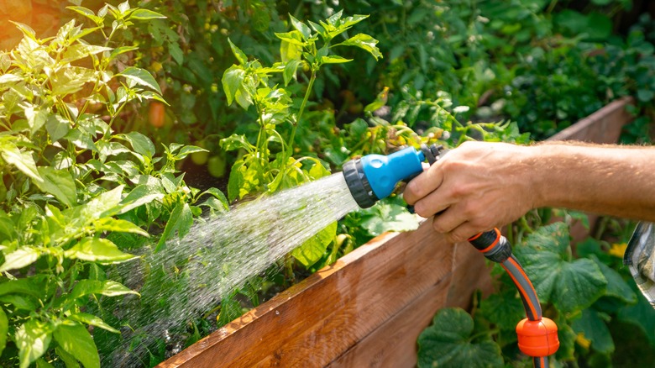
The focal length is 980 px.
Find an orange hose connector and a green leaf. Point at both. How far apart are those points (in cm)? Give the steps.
Orange hose connector: at (537, 337), depth ≈ 116.2 cm
Green leaf: at (560, 270), depth ≈ 134.4 cm
Offset in the image plane ≈ 9.4 cm
Depth offset = 134.4 - 116.2 = 18.2 cm
Total distance = √(offset in the image plane² + depth offset²) = √(9.4² + 18.2²) = 20.5 cm
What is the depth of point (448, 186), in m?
1.024
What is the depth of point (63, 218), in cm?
86.5
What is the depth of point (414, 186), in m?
1.026
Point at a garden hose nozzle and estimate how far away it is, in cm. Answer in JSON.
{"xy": [385, 172], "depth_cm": 100.9}
